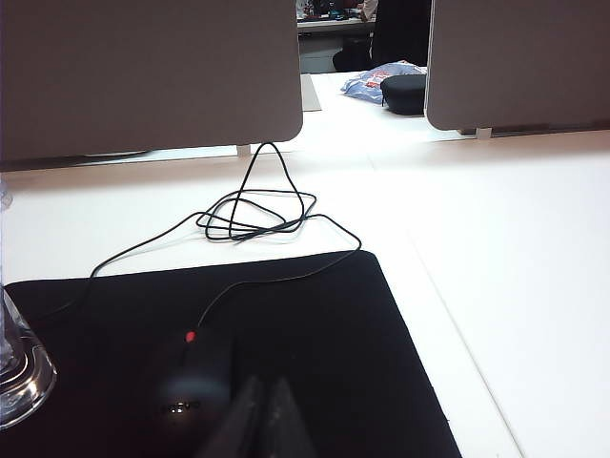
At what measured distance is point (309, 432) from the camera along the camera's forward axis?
0.260 metres

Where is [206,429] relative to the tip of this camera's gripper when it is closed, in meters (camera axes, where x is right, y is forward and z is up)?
(-0.049, 0.145, -0.075)

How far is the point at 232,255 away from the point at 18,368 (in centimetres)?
21.3

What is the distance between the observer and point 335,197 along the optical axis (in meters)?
0.560

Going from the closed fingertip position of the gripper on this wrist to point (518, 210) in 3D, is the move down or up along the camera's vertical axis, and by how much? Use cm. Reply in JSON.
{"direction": "up", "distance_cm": 5.7}

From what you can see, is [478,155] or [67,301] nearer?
[67,301]

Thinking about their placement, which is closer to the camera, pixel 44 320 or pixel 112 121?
pixel 44 320

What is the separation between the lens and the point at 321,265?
0.416 metres

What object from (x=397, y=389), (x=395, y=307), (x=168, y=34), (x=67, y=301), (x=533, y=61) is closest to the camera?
(x=397, y=389)

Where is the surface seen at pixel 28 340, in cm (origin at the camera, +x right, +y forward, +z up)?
(-19.0, 29.3, -7.6)

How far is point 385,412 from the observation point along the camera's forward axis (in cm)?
27.0

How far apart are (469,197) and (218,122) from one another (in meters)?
0.392

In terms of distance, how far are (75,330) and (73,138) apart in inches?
17.30

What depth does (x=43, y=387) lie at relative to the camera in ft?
0.944

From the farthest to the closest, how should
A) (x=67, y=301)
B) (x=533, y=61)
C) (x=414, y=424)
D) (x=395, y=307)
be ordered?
(x=533, y=61) → (x=67, y=301) → (x=395, y=307) → (x=414, y=424)

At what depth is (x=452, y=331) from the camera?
1.094 ft

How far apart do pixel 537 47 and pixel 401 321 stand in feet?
1.757

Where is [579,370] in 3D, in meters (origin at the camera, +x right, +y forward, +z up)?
(0.181, 0.294, -0.097)

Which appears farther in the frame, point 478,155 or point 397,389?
point 478,155

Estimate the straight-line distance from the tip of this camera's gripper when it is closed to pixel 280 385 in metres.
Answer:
0.187

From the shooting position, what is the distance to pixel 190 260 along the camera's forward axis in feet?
1.449

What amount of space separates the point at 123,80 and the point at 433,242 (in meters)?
0.501

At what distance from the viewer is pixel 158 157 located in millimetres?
731

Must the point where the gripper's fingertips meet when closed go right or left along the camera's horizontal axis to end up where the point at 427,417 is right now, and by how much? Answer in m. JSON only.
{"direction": "right", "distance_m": 0.080}

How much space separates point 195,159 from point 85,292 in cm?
36.3

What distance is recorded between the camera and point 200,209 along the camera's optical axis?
54.9cm

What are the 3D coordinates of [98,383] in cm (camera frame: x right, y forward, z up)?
(-14.6, 30.0, -10.7)
